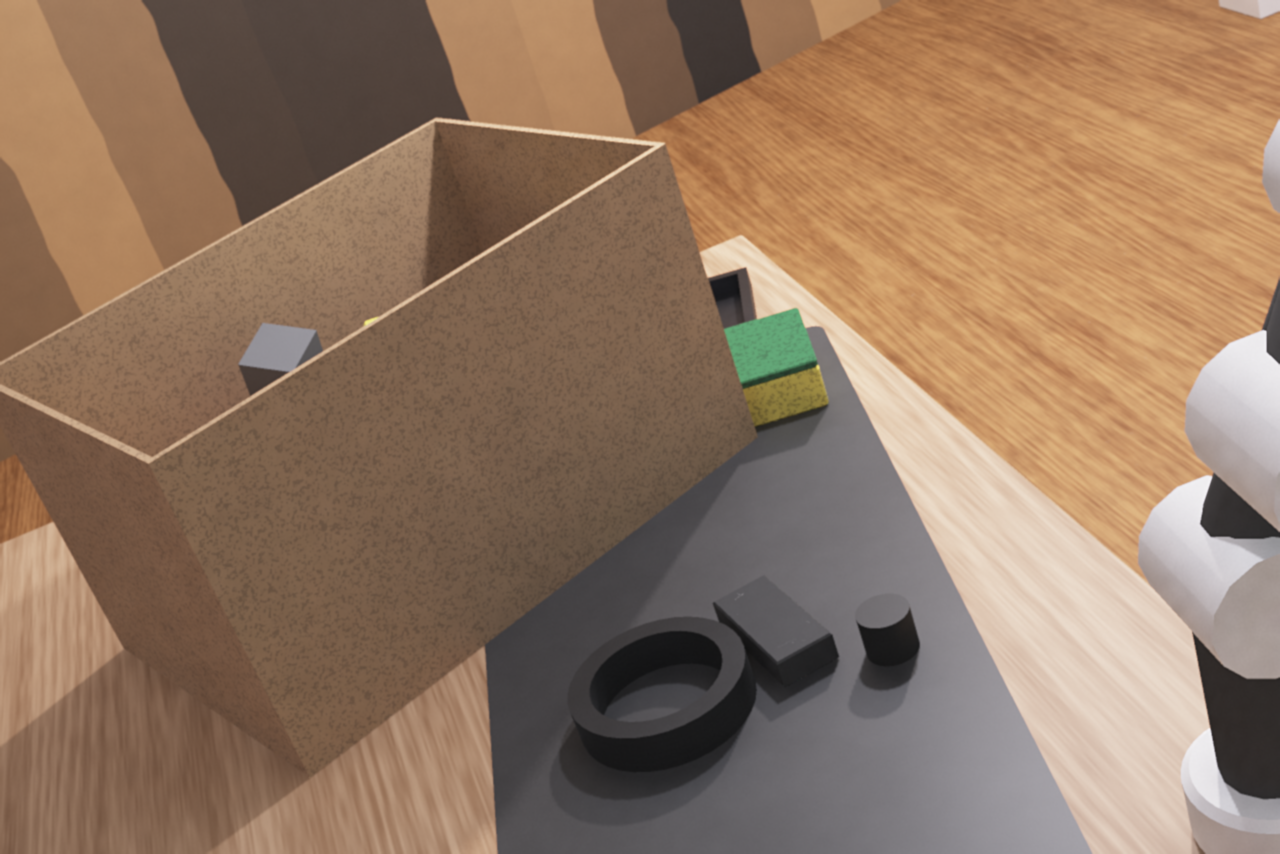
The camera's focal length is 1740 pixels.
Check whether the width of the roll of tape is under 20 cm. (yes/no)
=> Yes
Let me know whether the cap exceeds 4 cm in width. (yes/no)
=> No
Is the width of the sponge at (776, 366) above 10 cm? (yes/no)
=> No
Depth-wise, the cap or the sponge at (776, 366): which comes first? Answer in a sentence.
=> It looks like the cap is nearer.
